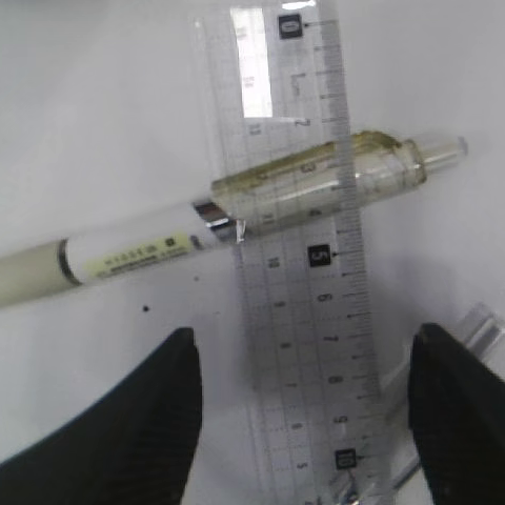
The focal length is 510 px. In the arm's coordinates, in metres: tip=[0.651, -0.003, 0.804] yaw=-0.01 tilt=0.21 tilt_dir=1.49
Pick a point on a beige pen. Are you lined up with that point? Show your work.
Beige pen: pixel (233, 225)
Going straight down, the gripper lands at: (301, 326)
Error right in the picture ≈ -0.016 m
Error up in the picture ≈ 0.028 m
Picture right, in the arm's axes = (cos(yaw), sin(yaw)) = (cos(-0.01), sin(-0.01)) = (1.000, -0.010)
Picture up, in the arm's axes = (-sin(yaw), cos(yaw)) = (0.010, 1.000)
Move = error right · picture right + error up · picture up = -0.016 · (1.000, -0.010) + 0.028 · (0.010, 1.000) = (-0.016, 0.028) m
Goal = tip + move = (0.651, -0.003) + (-0.016, 0.028) = (0.635, 0.025) m
Distance to move = √((-0.016)² + 0.028²) = 0.032 m
Lined up (within 0.02 m)? 0.032 ≥ 0.02, so no
